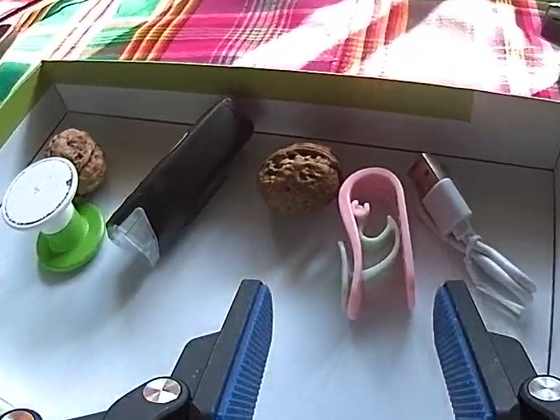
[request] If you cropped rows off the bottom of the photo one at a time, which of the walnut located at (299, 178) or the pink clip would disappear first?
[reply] The pink clip
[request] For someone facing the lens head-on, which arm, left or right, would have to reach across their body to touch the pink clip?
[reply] Right
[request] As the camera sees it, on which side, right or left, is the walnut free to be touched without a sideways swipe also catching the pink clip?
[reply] Left
